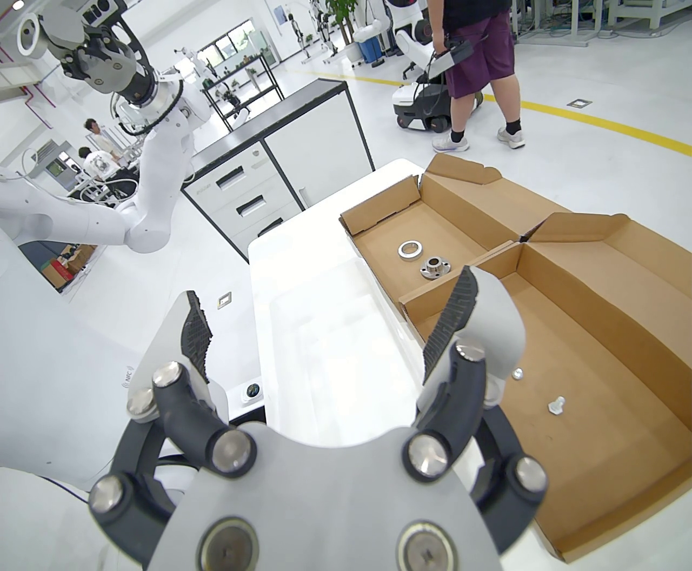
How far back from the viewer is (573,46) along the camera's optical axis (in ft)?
7.231

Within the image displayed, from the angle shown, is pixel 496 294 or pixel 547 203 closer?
pixel 496 294

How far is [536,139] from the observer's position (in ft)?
5.405

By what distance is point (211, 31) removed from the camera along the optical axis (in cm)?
451.1

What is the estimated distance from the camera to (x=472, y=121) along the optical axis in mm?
2092

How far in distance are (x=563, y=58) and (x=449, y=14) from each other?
5.987 ft

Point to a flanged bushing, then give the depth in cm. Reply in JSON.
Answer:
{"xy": [433, 266], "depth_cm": 48.9}

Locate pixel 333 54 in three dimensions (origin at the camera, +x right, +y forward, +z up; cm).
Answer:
(-0.6, 487.8, 427.2)

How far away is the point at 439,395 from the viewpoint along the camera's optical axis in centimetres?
7.1

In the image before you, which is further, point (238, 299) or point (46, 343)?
point (238, 299)

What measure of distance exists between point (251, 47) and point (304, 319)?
20.966 feet

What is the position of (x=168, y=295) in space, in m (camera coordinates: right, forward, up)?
(-1.390, 2.189, -0.162)

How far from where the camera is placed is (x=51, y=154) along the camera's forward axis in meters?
4.601

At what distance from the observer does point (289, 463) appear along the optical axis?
0.056 m

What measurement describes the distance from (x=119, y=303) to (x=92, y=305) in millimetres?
513

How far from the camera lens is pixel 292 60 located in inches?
203.78

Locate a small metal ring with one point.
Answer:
(410,250)

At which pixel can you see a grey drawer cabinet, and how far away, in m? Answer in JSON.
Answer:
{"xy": [281, 161], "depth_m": 1.025}

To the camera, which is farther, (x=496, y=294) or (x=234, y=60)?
(x=234, y=60)

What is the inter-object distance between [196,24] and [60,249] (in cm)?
444.5
